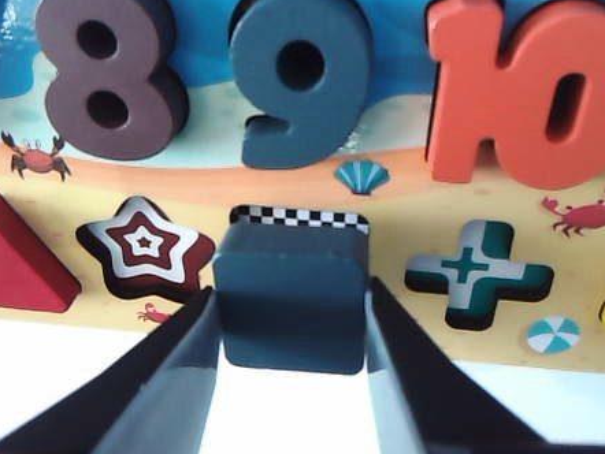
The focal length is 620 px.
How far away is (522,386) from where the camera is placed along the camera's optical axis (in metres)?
0.174

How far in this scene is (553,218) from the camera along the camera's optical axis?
140 mm

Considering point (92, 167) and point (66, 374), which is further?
point (66, 374)

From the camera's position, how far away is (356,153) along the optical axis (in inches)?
5.38

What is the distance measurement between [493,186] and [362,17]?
4.9 centimetres

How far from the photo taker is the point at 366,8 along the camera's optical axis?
0.386 ft

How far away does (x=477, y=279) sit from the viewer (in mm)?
159

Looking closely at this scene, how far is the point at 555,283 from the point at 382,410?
2.47 inches

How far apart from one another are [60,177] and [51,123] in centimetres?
2.0

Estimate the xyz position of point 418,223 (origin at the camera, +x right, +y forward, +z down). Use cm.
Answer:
(2.7, 14.6, -0.1)

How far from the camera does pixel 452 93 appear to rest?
11.9 cm

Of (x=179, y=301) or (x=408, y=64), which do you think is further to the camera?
(x=179, y=301)

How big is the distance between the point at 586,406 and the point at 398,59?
115 mm

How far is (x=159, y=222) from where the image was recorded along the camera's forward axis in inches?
6.31

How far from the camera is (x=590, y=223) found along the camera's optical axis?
0.140 metres

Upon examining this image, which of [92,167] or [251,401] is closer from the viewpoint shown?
[92,167]

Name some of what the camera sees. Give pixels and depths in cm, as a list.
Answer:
- cube (290,300): 13.2 cm

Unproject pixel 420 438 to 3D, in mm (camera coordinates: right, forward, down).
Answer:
(16, 84, 28)
